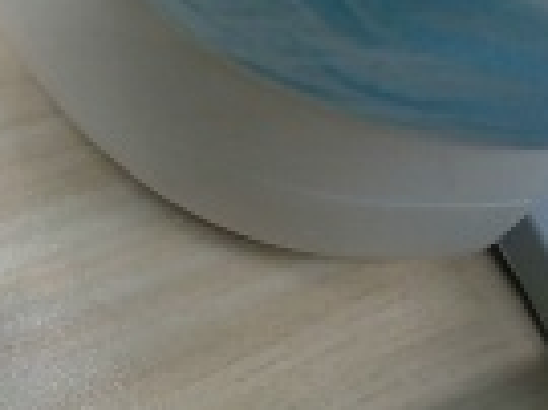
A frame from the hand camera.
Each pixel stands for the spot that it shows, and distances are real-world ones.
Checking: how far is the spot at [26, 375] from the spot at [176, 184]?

approx. 2.8 cm

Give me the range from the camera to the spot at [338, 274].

approx. 11.3 cm

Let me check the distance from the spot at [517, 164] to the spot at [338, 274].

approx. 3.3 cm

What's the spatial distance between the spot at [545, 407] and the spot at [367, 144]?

approx. 4.7 cm

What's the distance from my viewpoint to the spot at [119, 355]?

approx. 10.5 cm

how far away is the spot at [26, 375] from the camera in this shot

approx. 10.2 cm

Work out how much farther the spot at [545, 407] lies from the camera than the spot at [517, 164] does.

approx. 2.2 cm

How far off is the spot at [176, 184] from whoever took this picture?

approx. 10.3 cm

